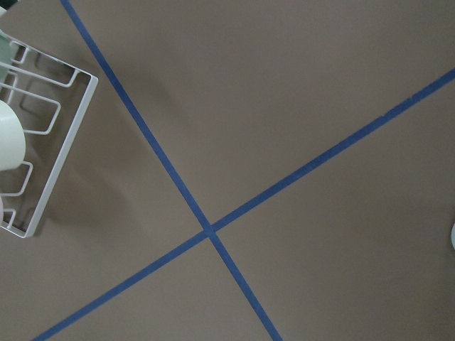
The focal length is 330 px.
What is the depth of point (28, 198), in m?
0.43
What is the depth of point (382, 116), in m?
0.36
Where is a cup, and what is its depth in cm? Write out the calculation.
Pixel: (11, 131)
Edge pixels: (12, 111), (12, 168)
Apparent size = 168 - 111 = 57 px
Actual size: about 5.9 cm
Distance from the camera = focal length * actual size / apparent size = 330 * 5.9 / 57 = 34.2 cm
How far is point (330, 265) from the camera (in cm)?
37.0
